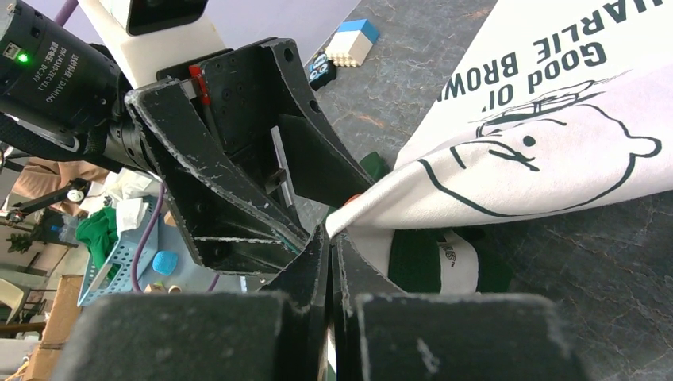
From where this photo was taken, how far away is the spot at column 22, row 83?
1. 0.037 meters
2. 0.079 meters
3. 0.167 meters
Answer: 3.
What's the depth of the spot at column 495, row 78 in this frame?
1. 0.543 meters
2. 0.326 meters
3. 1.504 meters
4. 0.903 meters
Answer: 2.
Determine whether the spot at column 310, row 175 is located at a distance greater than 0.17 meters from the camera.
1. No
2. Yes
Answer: 2.
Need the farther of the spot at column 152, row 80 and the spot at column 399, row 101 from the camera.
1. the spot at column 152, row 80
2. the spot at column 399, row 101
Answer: 2.
